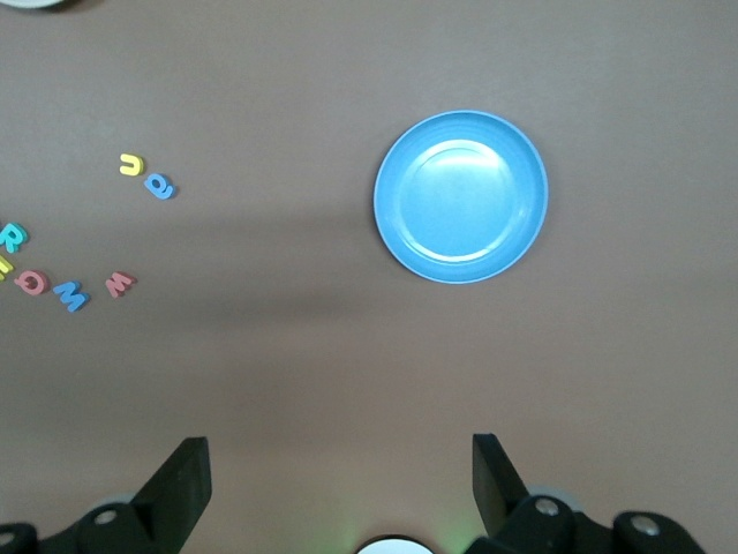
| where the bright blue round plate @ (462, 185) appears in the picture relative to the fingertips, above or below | above |
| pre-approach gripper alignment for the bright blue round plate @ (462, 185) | right by 4.8 inches, up by 5.0 inches |
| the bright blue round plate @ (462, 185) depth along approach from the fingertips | 14.7 inches |
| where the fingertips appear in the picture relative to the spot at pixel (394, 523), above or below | above |
